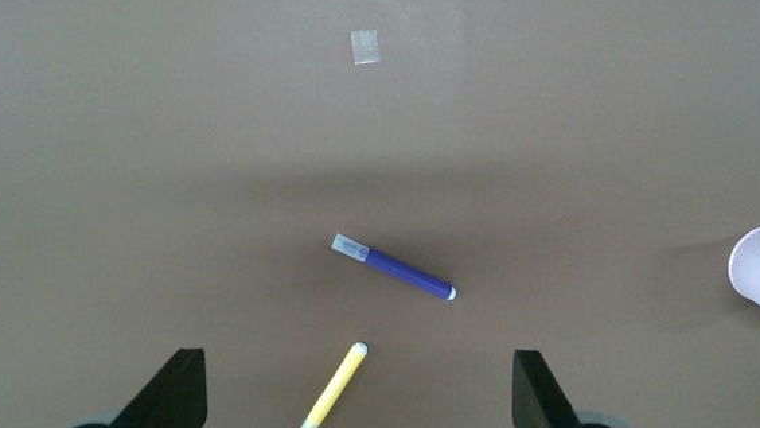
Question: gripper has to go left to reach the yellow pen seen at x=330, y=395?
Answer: yes

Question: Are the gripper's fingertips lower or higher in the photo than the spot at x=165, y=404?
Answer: The gripper's fingertips are higher in the photo.

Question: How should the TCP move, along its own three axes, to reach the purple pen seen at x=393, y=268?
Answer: You'd move 1.0 centimetres to the right, 7.0 centimetres down and 34.3 centimetres forward.

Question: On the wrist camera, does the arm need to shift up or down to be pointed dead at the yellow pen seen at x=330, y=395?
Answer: Should be down.

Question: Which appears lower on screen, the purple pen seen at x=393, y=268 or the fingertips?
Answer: In the shot, the fingertips appear lower than the purple pen seen at x=393, y=268.

